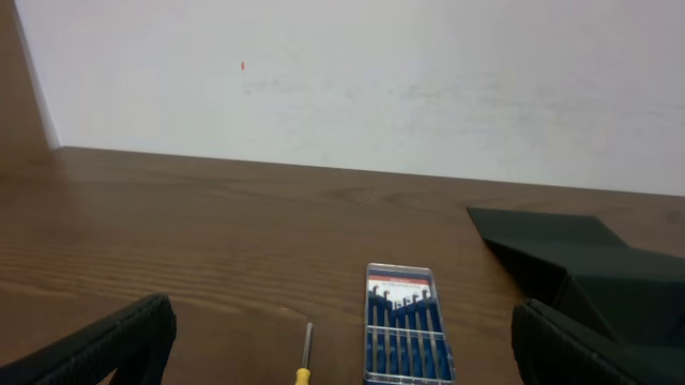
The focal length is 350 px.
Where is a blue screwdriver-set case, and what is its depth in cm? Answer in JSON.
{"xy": [408, 353], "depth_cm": 28.0}
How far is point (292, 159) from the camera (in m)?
0.63
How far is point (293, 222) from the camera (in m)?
0.47
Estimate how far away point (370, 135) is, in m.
0.60
